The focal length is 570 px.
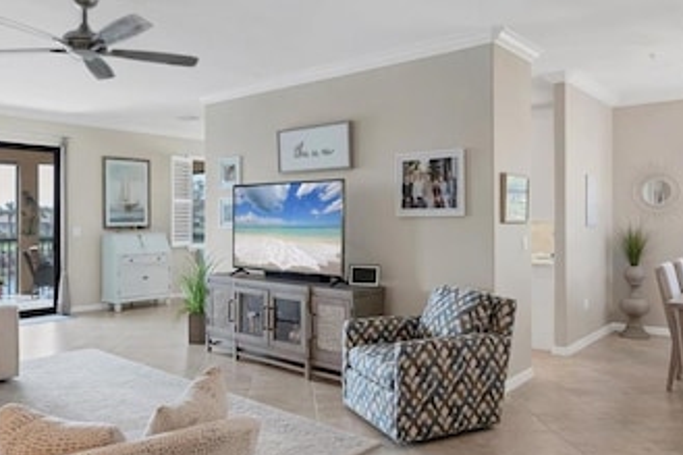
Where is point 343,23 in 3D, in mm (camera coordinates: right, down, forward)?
(11, -1428, 3965)

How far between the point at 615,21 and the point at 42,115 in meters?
6.64

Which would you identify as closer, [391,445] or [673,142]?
[391,445]

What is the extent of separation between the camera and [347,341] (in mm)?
3932

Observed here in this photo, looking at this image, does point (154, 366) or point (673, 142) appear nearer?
point (154, 366)

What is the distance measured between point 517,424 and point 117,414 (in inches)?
101

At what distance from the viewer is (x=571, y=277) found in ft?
17.9

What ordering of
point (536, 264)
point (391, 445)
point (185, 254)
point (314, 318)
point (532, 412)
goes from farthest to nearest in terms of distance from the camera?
point (185, 254) > point (536, 264) > point (314, 318) > point (532, 412) > point (391, 445)

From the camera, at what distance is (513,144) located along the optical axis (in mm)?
4415

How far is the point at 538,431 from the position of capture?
11.6 ft

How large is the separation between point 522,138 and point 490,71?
69cm

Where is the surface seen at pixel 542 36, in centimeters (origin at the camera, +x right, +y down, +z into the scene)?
(149, -142, 424)

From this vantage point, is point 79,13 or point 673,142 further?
point 673,142

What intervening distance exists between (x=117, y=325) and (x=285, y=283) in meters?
3.05

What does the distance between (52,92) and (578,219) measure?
5.59 meters

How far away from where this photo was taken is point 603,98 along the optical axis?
616cm

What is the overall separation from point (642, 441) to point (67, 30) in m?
4.55

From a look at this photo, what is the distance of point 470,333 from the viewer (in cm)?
363

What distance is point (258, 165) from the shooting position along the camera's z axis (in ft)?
18.8

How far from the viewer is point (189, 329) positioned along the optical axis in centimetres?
591

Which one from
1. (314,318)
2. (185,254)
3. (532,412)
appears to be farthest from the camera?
(185,254)

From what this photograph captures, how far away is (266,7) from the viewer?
362cm

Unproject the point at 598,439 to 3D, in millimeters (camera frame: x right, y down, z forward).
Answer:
(1495, 1228, 3399)
